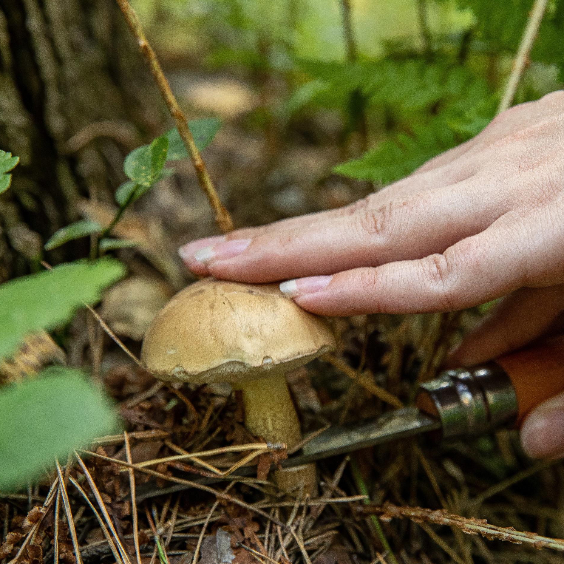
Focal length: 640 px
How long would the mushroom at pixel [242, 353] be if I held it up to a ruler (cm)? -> Approximately 7.1 cm
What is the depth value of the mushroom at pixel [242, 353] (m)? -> Approximately 0.199 m
